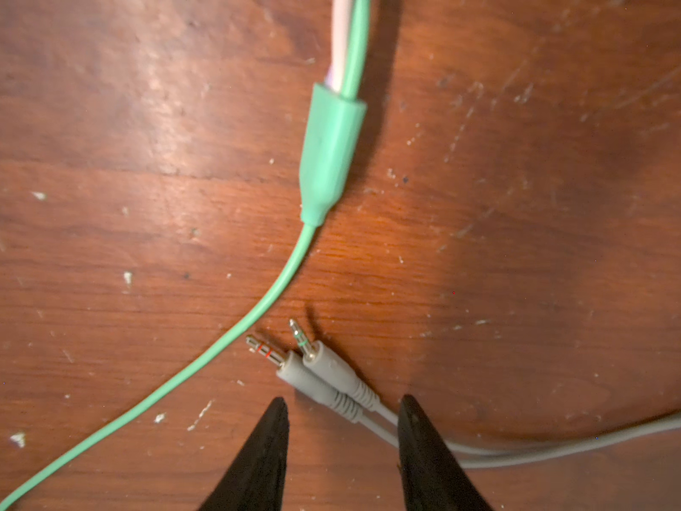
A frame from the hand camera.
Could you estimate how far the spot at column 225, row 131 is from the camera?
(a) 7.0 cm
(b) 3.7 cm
(a) 7.0 cm
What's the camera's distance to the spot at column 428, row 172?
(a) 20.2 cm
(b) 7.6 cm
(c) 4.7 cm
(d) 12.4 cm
(b) 7.6 cm
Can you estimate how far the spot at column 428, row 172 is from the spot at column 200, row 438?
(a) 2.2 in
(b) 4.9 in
(b) 4.9 in
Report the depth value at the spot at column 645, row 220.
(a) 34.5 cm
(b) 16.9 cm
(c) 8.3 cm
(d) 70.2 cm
(c) 8.3 cm
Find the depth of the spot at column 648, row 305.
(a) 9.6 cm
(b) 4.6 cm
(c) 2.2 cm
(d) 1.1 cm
(a) 9.6 cm
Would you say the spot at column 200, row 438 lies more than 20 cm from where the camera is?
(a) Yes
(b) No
(b) No
